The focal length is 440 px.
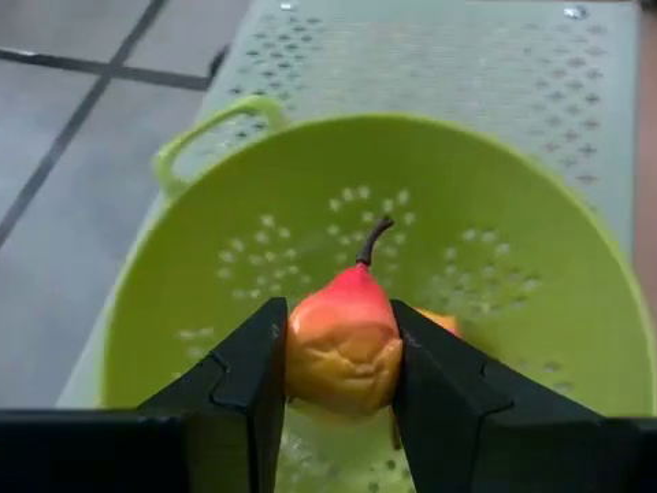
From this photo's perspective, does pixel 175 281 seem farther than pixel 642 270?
No

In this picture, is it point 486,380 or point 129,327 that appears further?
point 129,327

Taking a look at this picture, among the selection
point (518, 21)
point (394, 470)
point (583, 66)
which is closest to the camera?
point (394, 470)

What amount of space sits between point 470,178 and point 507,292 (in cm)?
4.3

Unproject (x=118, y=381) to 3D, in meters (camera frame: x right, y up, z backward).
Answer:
(-0.064, -0.041, -0.130)

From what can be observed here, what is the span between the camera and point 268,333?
0.084 meters

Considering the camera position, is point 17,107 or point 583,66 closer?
point 583,66

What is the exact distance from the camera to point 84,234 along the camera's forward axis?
1.527m

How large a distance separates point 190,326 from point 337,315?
0.263ft

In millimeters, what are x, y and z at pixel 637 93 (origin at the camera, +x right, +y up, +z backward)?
(144, 71, -218)

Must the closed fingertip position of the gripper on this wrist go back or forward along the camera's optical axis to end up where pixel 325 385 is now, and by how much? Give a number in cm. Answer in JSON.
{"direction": "back", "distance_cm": 2.2}

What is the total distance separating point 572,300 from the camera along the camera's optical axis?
142mm

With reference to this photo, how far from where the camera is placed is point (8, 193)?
5.487 ft

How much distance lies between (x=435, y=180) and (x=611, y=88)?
0.123 m

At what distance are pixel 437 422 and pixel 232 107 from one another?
0.175 meters

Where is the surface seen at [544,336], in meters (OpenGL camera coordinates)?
(0.071, -0.030, -0.151)

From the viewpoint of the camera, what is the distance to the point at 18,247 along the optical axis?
154.8cm

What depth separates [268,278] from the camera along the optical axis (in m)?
0.172

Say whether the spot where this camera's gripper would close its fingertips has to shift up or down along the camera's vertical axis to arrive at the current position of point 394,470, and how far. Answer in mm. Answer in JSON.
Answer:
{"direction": "down", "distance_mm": 62}

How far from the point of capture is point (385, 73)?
0.249 meters

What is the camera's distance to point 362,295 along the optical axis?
0.099m

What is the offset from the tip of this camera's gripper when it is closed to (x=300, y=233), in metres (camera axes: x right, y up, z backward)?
(-0.013, 0.025, -0.064)

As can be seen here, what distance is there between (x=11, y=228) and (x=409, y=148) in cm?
189.8

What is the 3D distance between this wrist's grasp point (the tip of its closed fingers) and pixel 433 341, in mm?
32

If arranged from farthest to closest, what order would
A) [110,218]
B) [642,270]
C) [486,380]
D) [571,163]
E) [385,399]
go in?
[110,218] → [642,270] → [571,163] → [385,399] → [486,380]

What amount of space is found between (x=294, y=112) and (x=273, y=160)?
0.098m

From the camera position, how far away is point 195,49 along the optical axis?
1887 mm
